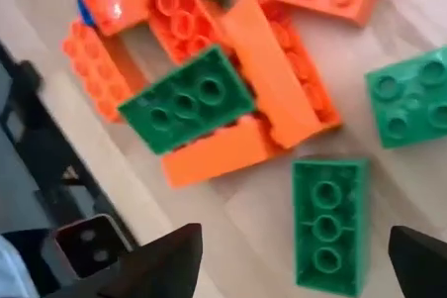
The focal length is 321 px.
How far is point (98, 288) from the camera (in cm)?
6.0
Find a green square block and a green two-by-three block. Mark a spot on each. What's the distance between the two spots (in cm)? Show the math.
Green square block: pixel (416, 96), depth ~ 12.1 cm
Green two-by-three block: pixel (328, 227), depth ~ 15.1 cm
Gap across the image ~ 6.1 cm
Depth gap = 15.1 - 12.1 = 3.0 cm
Total distance = sqrt(gap across the image**2 + depth gap**2) = sqrt(6.1**2 + 3.0**2) = 6.8 cm
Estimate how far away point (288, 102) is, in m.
0.134
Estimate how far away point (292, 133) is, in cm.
13.6
